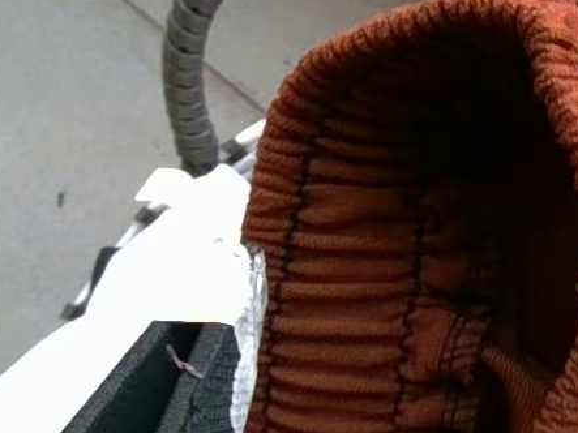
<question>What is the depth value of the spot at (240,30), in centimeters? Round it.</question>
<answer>69 centimeters.</answer>
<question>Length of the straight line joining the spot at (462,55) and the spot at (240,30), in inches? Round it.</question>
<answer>23 inches.</answer>
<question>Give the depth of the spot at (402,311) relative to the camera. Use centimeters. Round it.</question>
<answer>13 centimeters.</answer>
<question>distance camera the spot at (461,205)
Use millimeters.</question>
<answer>131 millimeters.</answer>
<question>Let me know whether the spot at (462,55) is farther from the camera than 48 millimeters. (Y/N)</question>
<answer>Y.</answer>
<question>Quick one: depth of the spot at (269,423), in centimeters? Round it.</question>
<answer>15 centimeters.</answer>
